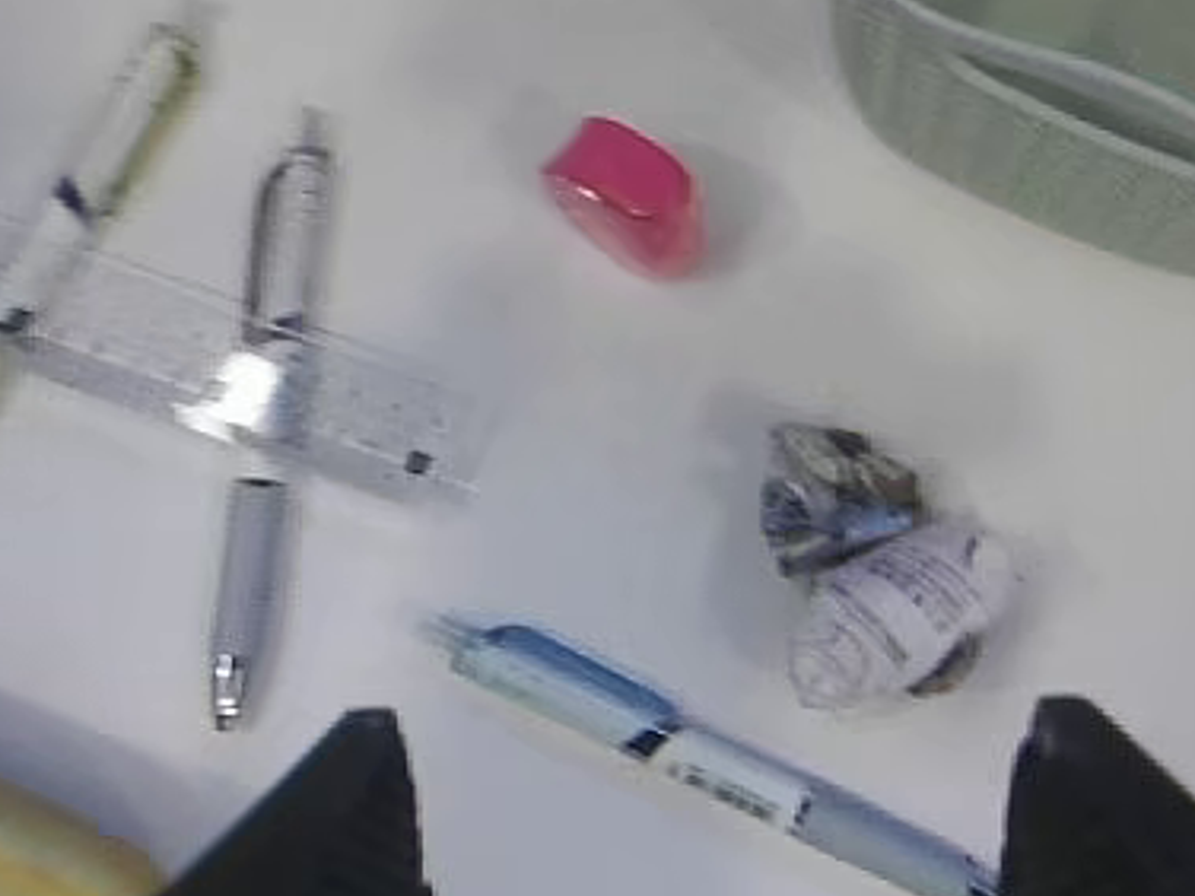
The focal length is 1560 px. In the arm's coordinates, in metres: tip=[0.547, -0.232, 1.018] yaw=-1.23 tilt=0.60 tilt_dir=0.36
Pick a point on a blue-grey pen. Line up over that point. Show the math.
Blue-grey pen: pixel (710, 767)
Where the gripper would land: (691, 707)
Gap right in the picture ≈ 0.004 m
Gap up in the picture ≈ -0.012 m
Picture right, in the arm's axes = (cos(yaw), sin(yaw)) = (cos(-1.23), sin(-1.23)) = (0.334, -0.942)
Picture up, in the arm's axes = (-sin(yaw), cos(yaw)) = (0.942, 0.334)
Move = gap right * picture right + gap up * picture up = 0.004 * (0.334, -0.942) + (-0.012) * (0.942, 0.334) = (-0.010, -0.008) m
Target = tip + move = (0.547, -0.232) + (-0.010, -0.008) = (0.537, -0.240) m
Distance to move = sqrt((-0.010)^2 + (-0.008)^2) = 0.013 m
Lined up before the move (within 0.02 m)? 0.013 < 0.02, so yes
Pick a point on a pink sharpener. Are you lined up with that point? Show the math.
Pink sharpener: pixel (621, 195)
Where the gripper would land: (691, 707)
Gap right in the picture ≈ -0.015 m
Gap up in the picture ≈ 0.113 m
Picture right, in the arm's axes = (cos(yaw), sin(yaw)) = (cos(-1.23), sin(-1.23)) = (0.334, -0.942)
Picture up, in the arm's axes = (-sin(yaw), cos(yaw)) = (0.942, 0.334)
Move = gap right * picture right + gap up * picture up = -0.015 * (0.334, -0.942) + 0.113 * (0.942, 0.334) = (0.101, 0.052) m
Target = tip + move = (0.547, -0.232) + (0.101, 0.052) = (0.648, -0.180) m
Distance to move = sqrt(0.101^2 + 0.052^2) = 0.114 m
Lined up (within 0.02 m)? 0.114 >= 0.02, so no
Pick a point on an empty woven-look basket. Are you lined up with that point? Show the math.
Empty woven-look basket: pixel (1123, 131)
Where the gripper would land: (691, 707)
Gap right in the picture ≈ 0.085 m
Gap up in the picture ≈ 0.111 m
Picture right, in the arm's axes = (cos(yaw), sin(yaw)) = (cos(-1.23), sin(-1.23)) = (0.334, -0.942)
Picture up, in the arm's axes = (-sin(yaw), cos(yaw)) = (0.942, 0.334)
Move = gap right * picture right + gap up * picture up = 0.085 * (0.334, -0.942) + 0.111 * (0.942, 0.334) = (0.133, -0.043) m
Target = tip + move = (0.547, -0.232) + (0.133, -0.043) = (0.680, -0.275) m
Distance to move = sqrt(0.133^2 + (-0.043)^2) = 0.140 m
Lined up (within 0.02 m)? 0.140 >= 0.02, so no
